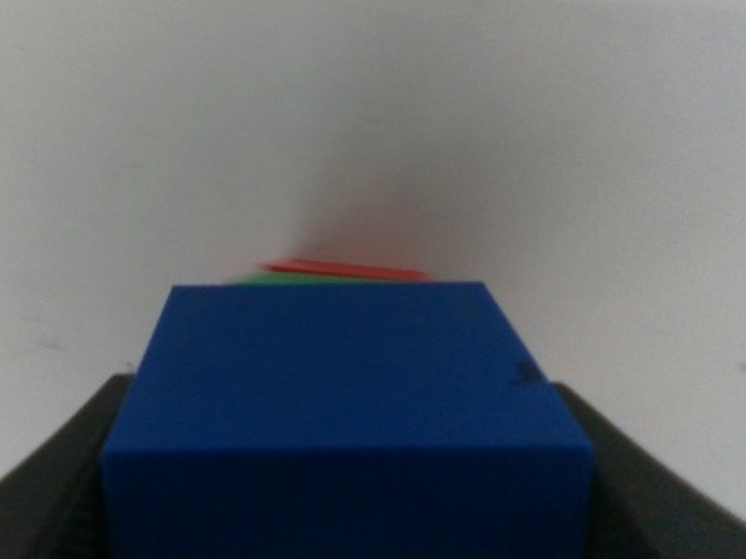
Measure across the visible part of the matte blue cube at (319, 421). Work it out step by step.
Actual size ≈ 5.8 cm
Edge pixels: (117, 421), (573, 421)
Size in the image = 573 - 117 = 456 px
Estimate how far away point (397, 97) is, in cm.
29.0
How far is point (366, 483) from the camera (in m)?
0.11
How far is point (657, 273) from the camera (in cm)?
28.2
